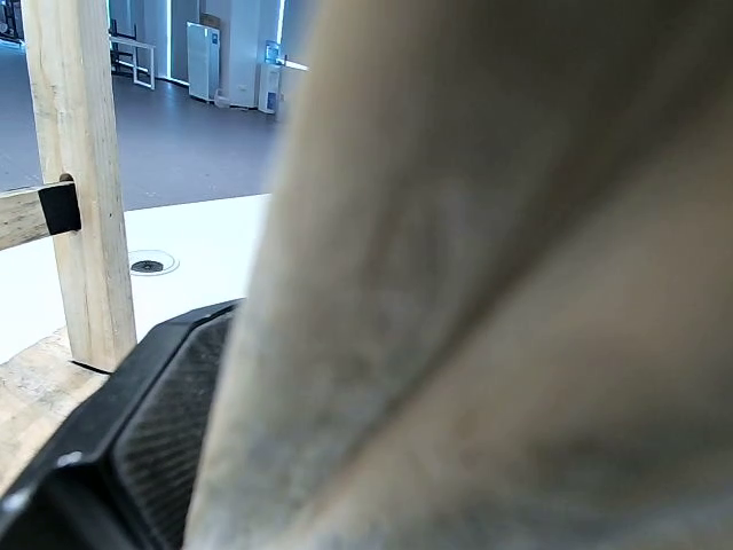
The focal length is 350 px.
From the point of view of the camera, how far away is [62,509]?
54mm
